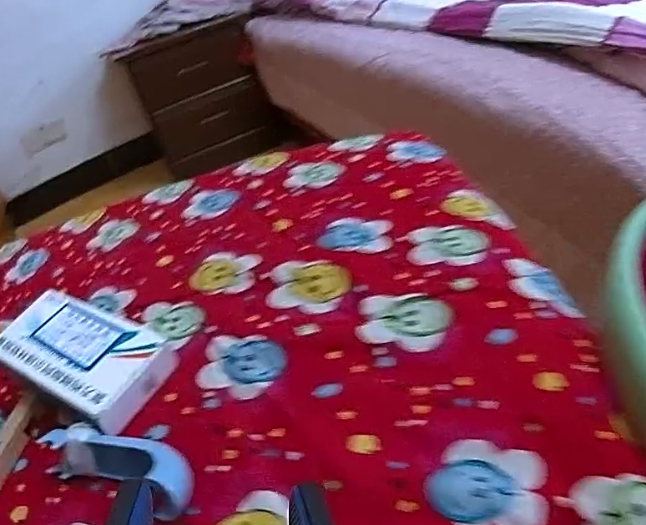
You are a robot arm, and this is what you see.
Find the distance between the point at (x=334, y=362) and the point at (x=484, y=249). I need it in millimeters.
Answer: It comes to 96 millimeters.
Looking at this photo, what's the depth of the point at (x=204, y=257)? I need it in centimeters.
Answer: I'd say 29.3 centimeters.
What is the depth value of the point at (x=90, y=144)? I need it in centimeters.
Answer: Depth: 182.5 centimeters.
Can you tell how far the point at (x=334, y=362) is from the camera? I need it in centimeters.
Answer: 20.7 centimeters or so.
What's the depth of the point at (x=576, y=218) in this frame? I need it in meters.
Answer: Close to 0.650 meters.
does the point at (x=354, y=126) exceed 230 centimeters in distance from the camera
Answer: No
